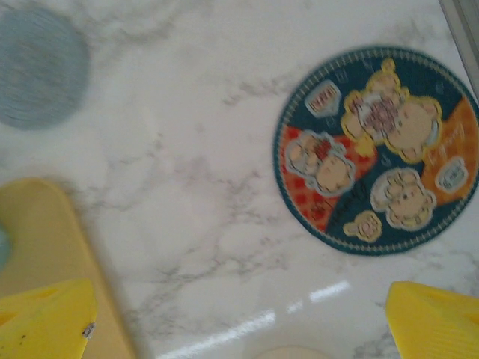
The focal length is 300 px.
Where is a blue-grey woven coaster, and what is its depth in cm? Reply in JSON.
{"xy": [43, 52], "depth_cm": 26.2}
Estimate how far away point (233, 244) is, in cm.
27.0
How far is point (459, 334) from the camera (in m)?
0.064
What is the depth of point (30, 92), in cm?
26.4
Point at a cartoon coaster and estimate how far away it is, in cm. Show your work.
Pixel: (376, 137)
Endpoints: (376, 47), (376, 254)
Size in the image = 254 − 47 = 207 px
Actual size ≈ 18.2 cm
Distance = focal length × actual size / size in the image = 300 × 18.2 / 207 = 26.4 cm
